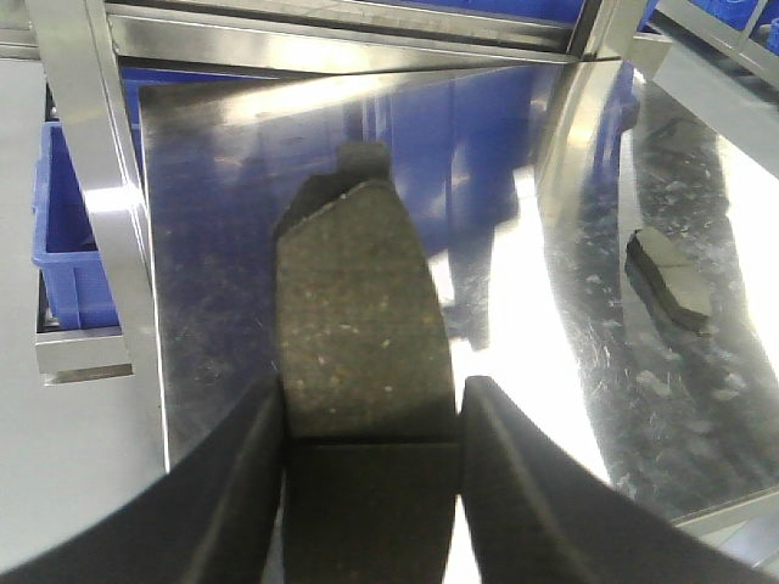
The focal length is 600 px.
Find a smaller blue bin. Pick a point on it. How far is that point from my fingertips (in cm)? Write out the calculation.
Where the fingertips would meet: pixel (375, 416), depth ≈ 12.0 cm
Smaller blue bin: pixel (66, 256), depth ≈ 88.4 cm
Ahead = object depth - fingertip depth = 88.4 - 12.0 = 76.4 cm
Right of the fingertips ≈ -44.7 cm
Down from the fingertips ≈ -4.5 cm
Distance = √(ahead² + right² + down²) = √(76.4² + (-44.7)² + (-4.5)²) = 88.6 cm
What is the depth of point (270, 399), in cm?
10.4
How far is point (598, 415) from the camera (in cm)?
39.0
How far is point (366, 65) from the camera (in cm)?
69.3
